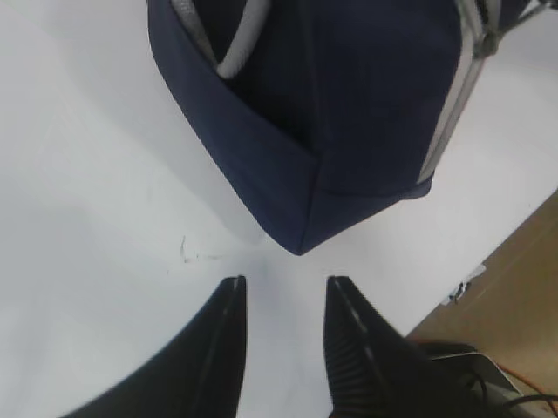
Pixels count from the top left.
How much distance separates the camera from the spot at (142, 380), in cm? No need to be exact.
7 cm
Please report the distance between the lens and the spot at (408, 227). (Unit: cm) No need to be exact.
35 cm
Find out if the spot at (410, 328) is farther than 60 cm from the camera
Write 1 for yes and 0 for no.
0
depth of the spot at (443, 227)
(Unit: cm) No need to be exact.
35 cm
